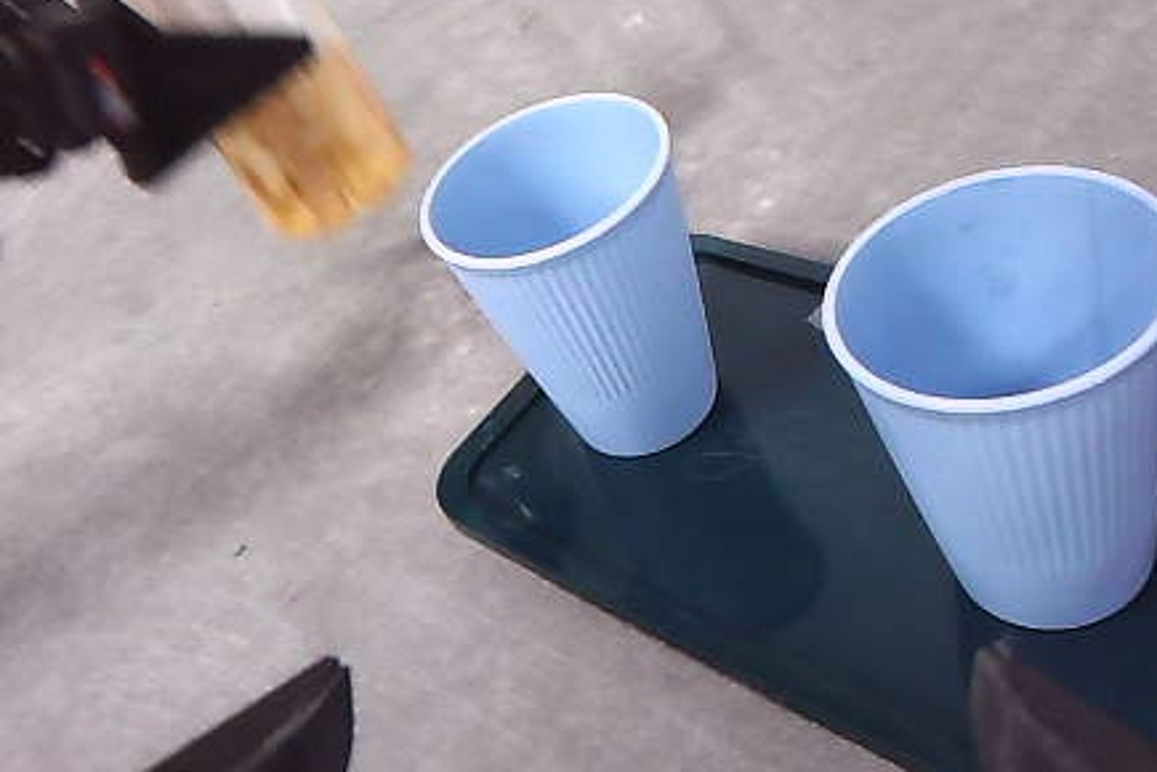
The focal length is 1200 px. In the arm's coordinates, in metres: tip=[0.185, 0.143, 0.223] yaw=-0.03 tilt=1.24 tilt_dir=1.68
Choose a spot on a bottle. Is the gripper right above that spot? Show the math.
Bottle: pixel (307, 131)
Spot straight below the gripper: below the image
Gap right in the image: about -0.147 m
Gap up in the image: about 0.289 m
Image right, in the arm's axes = (cos(yaw), sin(yaw)) = (cos(-0.03), sin(-0.03)) = (1.000, -0.030)
Image up, in the arm's axes = (-sin(yaw), cos(yaw)) = (0.030, 1.000)
Move = gap right * image right + gap up * image up = -0.147 * (1.000, -0.030) + 0.289 * (0.030, 1.000) = (-0.138, 0.293) m
Goal = tip + move = (0.185, 0.143) + (-0.138, 0.293) = (0.047, 0.436) m
Distance to move = sqrt((-0.138)^2 + 0.293^2) = 0.324 m
Lined up (within 0.02 m)? 0.324 >= 0.02, so no
